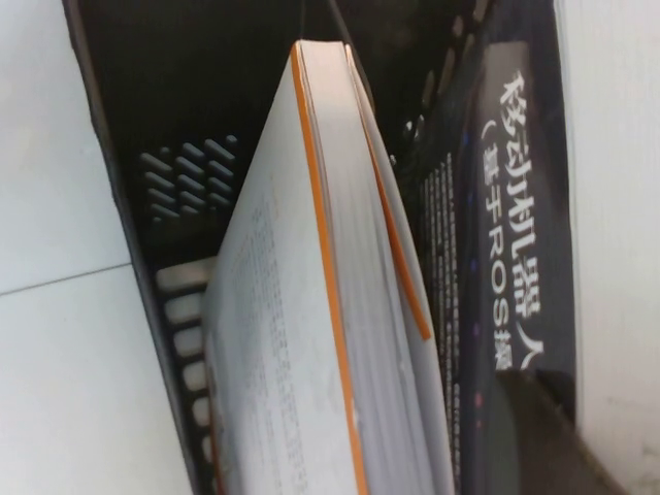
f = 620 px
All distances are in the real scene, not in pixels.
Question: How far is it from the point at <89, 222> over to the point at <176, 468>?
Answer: 18.0 cm

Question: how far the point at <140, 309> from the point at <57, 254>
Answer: 7.2 cm

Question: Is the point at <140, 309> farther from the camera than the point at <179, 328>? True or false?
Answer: true

